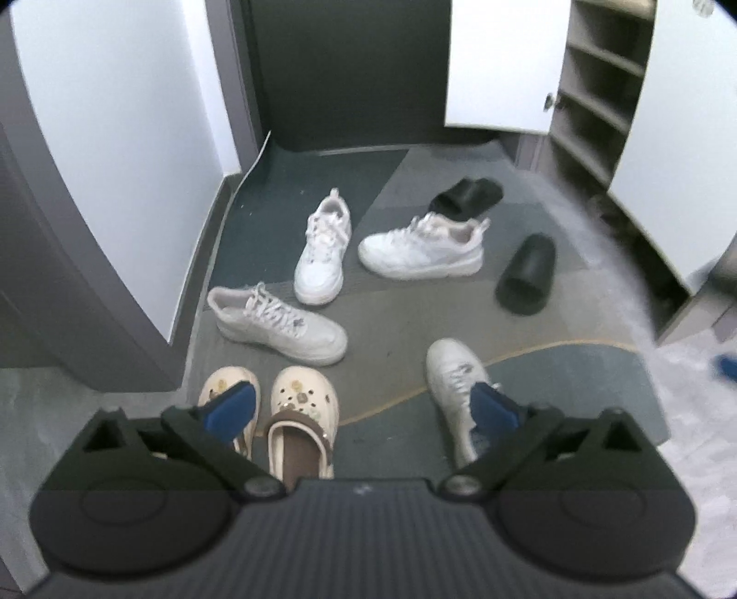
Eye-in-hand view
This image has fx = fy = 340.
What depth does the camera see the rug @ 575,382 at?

22.9in.

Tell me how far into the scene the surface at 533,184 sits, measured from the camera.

40.6in.

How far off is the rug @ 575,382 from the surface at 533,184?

29.4in.

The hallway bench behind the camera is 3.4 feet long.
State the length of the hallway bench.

3.4 feet

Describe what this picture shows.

A gripper is held over a grey and green mat scattered with white sneakers, cream clogs and black slides, near an open white cabinet.

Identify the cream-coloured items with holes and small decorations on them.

A pair of clogs.

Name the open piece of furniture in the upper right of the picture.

It is a white cabinet with shelves inside.

